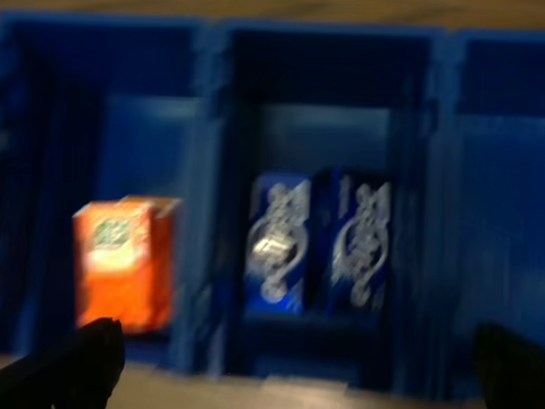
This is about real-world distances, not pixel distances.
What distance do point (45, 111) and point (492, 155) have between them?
0.812 feet

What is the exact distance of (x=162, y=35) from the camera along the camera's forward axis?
0.562 ft

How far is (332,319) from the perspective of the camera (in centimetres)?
22.1

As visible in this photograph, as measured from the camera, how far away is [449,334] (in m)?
0.140

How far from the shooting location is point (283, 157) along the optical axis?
230 millimetres

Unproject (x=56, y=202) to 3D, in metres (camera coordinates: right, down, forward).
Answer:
(-0.113, -0.001, 0.203)

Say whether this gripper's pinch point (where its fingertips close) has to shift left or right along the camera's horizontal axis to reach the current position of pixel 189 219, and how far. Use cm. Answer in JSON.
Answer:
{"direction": "left", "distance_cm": 4.2}

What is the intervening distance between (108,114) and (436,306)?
8.51 inches

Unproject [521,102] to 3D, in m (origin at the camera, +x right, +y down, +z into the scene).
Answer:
(0.139, -0.057, 0.196)

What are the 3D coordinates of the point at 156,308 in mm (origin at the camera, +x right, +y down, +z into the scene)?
(-59, 53, 195)

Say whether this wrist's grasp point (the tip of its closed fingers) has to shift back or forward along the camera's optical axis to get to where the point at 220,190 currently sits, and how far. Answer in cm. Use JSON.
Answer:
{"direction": "forward", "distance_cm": 6.4}

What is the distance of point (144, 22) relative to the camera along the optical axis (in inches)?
6.55

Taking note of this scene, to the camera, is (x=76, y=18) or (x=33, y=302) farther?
(x=33, y=302)

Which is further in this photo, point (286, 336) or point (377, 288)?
point (286, 336)

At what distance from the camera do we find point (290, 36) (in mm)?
160

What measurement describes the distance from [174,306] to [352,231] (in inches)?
3.73

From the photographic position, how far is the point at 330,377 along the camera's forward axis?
186 mm

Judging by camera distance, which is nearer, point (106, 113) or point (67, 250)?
point (67, 250)

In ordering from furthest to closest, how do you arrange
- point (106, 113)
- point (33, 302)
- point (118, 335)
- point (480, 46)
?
point (106, 113) → point (33, 302) → point (480, 46) → point (118, 335)

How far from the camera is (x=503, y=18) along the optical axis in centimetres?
22.8

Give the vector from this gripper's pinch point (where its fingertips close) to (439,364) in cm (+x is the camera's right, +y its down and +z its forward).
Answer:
(5.8, 3.1, 4.2)

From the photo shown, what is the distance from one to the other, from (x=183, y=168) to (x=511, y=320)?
218mm

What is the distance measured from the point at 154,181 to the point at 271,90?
9.2 cm

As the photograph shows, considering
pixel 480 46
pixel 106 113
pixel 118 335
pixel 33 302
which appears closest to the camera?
pixel 118 335

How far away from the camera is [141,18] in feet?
0.548

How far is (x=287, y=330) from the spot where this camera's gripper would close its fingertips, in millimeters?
129

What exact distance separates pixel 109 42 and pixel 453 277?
0.606 feet
